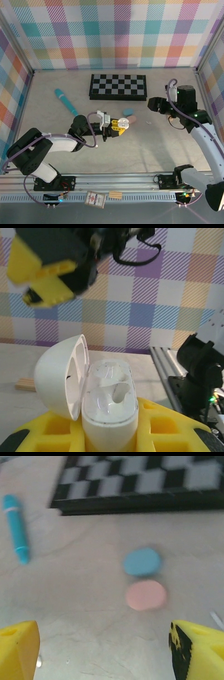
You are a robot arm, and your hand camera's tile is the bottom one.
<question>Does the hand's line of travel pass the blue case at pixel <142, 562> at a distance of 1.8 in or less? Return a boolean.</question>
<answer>False</answer>
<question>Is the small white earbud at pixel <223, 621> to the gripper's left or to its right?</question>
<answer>right</answer>
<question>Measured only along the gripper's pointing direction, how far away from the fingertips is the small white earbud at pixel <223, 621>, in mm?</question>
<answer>139</answer>
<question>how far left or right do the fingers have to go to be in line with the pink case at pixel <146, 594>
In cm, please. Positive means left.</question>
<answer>-6.6</answer>
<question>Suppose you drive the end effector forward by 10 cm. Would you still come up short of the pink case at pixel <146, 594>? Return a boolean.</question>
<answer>True</answer>
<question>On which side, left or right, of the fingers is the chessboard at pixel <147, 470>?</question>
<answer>right</answer>
